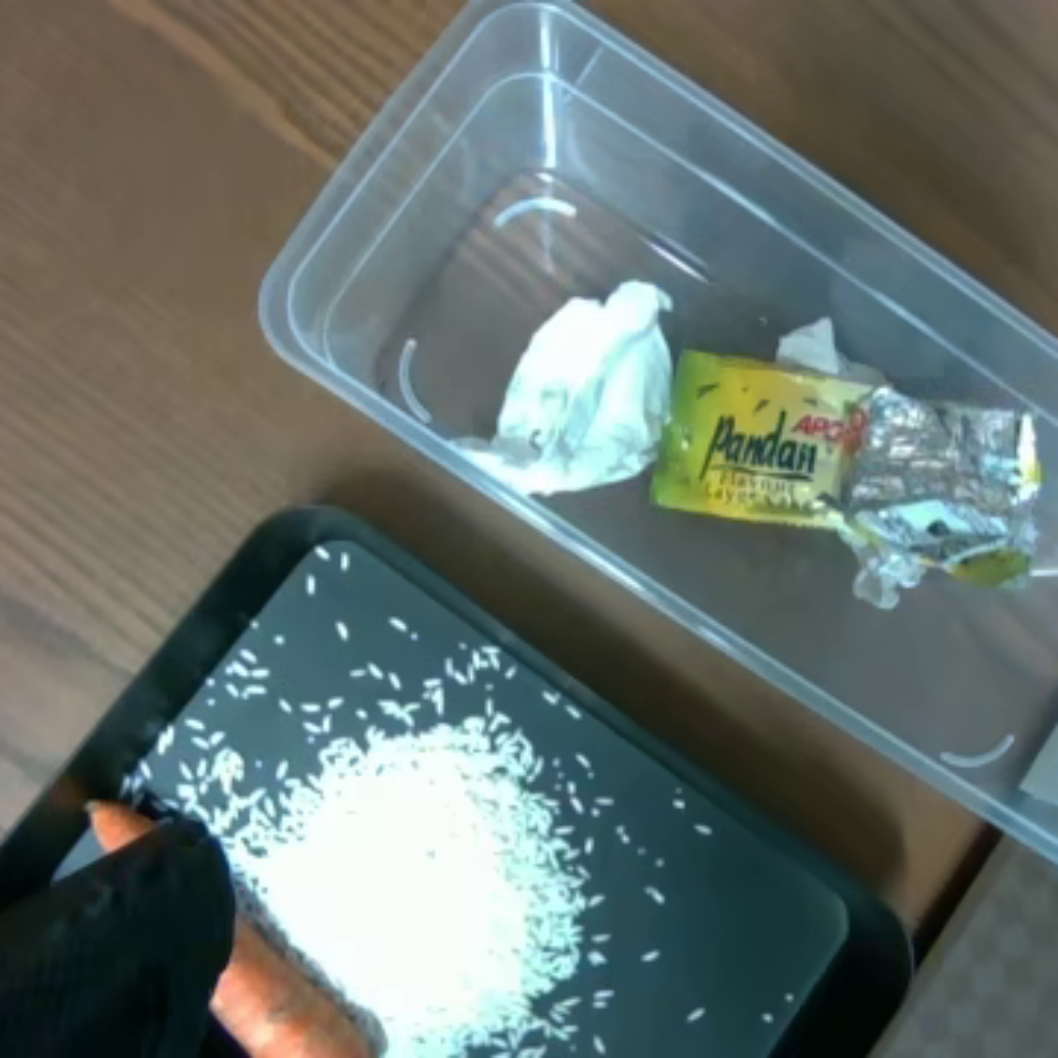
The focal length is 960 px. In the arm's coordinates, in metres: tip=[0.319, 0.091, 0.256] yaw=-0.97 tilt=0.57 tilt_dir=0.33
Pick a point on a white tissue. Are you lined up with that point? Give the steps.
White tissue: at (586, 398)
Spot straight below the gripper: (545, 683)
Gap right in the picture: about 0.011 m
Gap up in the picture: about 0.099 m
Picture right, in the arm's axes = (cos(yaw), sin(yaw)) = (cos(-0.97), sin(-0.97)) = (0.565, -0.825)
Picture up, in the arm's axes = (-sin(yaw), cos(yaw)) = (0.825, 0.565)
Move = gap right * picture right + gap up * picture up = 0.011 * (0.565, -0.825) + 0.099 * (0.825, 0.565) = (0.088, 0.047) m
New position = tip + move = (0.319, 0.091) + (0.088, 0.047) = (0.407, 0.138) m
Length of the move = sqrt(0.088^2 + 0.047^2) = 0.100 m
Lined up (within 0.02 m)? 0.100 >= 0.02, so no
